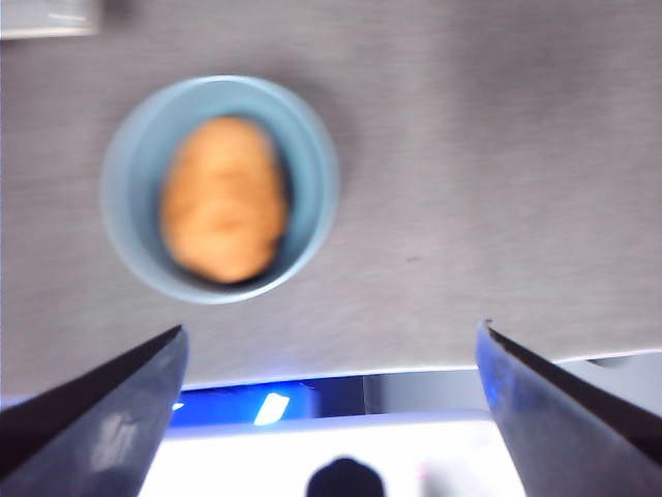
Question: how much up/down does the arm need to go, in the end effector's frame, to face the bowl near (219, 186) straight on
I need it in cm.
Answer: Up: 1.4 centimetres

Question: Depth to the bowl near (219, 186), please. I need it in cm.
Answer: 24.4 centimetres

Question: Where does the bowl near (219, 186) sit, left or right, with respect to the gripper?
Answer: Left

